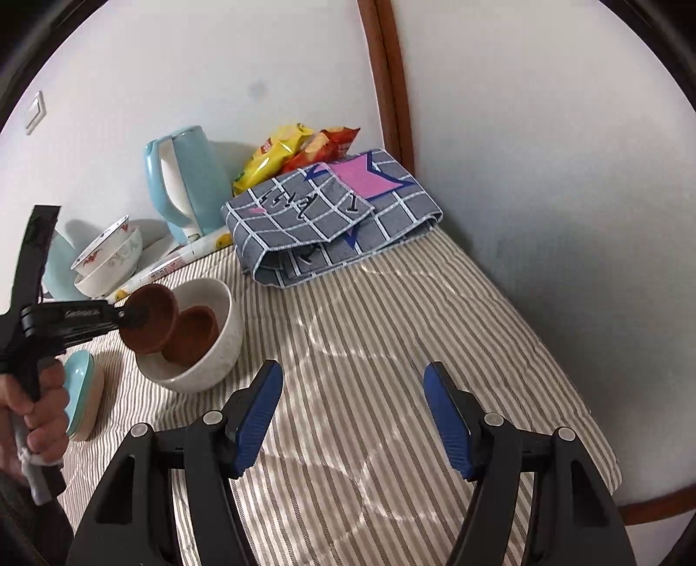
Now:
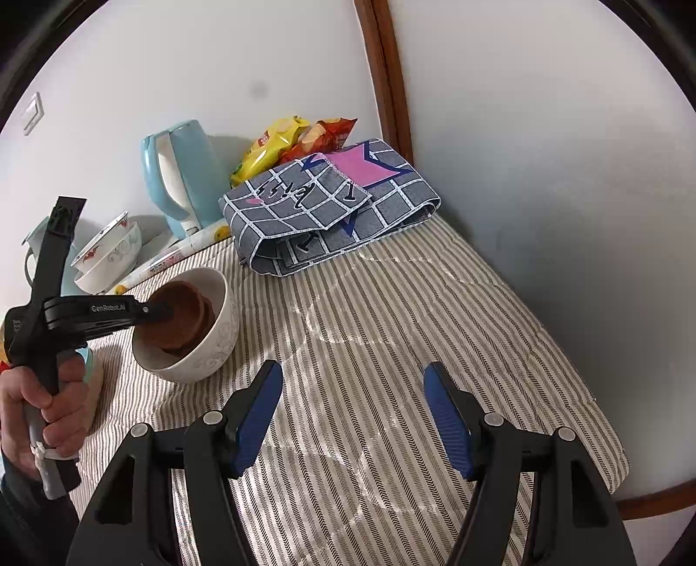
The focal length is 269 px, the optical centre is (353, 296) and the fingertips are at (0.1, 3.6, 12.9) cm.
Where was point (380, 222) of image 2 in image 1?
[382, 235]
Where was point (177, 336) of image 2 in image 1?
[180, 345]
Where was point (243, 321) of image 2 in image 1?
[245, 331]
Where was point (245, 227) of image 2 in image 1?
[248, 238]
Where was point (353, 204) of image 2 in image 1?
[355, 216]
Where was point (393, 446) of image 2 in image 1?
[394, 457]
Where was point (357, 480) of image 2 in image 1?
[359, 489]
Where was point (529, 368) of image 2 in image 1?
[526, 382]
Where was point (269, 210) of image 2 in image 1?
[271, 220]
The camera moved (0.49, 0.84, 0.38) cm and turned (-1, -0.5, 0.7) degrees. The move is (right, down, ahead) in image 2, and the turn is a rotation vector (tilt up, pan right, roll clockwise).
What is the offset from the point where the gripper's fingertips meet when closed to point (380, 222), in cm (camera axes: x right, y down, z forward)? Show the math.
Same point in image 1: (382, 235)
Lens distortion: small
Without the rotation = (382, 235) rotated by (1, 0.5, -0.7) degrees = (384, 230)
Shift in y = 230 − 222 = 8 px, too small to triangulate
Estimated depth ≈ 31.8 cm
Right of the camera ≈ 3.3 cm
Down from the camera ≈ -9.0 cm
Offset = (right, down, depth) − fingertips = (3.3, -9.0, 31.8) − (0.1, 3.6, 12.9) = (3.2, -12.6, 18.9) cm
Would closing now pinch that exact spot? no
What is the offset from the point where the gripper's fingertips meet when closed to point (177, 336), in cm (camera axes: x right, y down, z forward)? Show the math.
Same point in image 1: (180, 345)
Lens distortion: too large to triangulate
Estimated depth ≈ 20.5 cm
Right of the camera ≈ -16.0 cm
Down from the camera ≈ 3.7 cm
Offset = (right, down, depth) − fingertips = (-16.0, 3.7, 20.5) − (0.1, 3.6, 12.9) = (-16.1, 0.1, 7.6) cm
Would closing now pinch that exact spot? no
